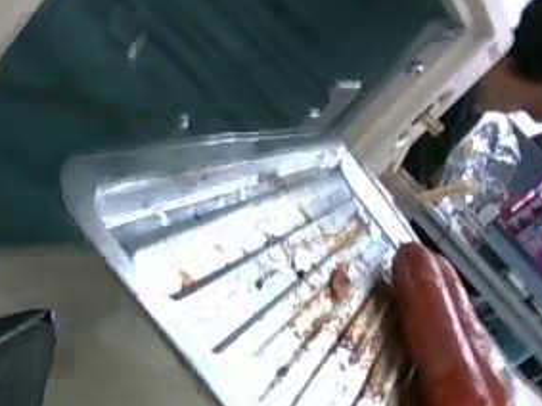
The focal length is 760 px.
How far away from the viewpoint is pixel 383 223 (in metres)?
0.403

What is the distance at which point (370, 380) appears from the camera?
0.248 metres

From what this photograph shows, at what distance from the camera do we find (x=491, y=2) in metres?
0.358

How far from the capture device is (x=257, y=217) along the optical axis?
0.278 metres

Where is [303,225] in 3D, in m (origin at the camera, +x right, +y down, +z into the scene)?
(0.013, 0.010, 0.313)

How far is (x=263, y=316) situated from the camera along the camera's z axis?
22.3 centimetres

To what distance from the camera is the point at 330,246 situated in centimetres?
31.4

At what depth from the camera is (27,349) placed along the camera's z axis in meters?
0.091

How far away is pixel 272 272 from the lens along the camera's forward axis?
25.0cm

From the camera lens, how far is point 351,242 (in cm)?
34.0
